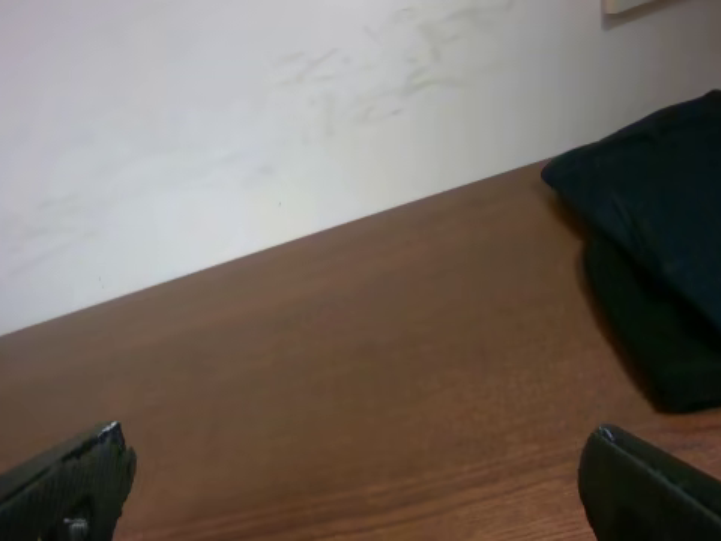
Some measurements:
<question>What is the lateral distance, with direction, from the gripper tips to the dark blackish garment at x=694, y=374?
[A] 187 mm left
[B] 187 mm right</question>
<answer>B</answer>
<question>Project the fingertip-to-navy garment at x=705, y=187 vector onto the approach axis: how long is it?
[A] 143 mm
[B] 314 mm</question>
<answer>B</answer>
<question>how far is the navy garment at x=705, y=187 off the gripper centerline, left or right?
[A] 282 mm left
[B] 282 mm right</question>
<answer>B</answer>
<question>Please estimate how far the dark blackish garment at x=694, y=374 lies ahead of the gripper tips along its pointing axis.
[A] 325 mm
[B] 148 mm</question>
<answer>B</answer>
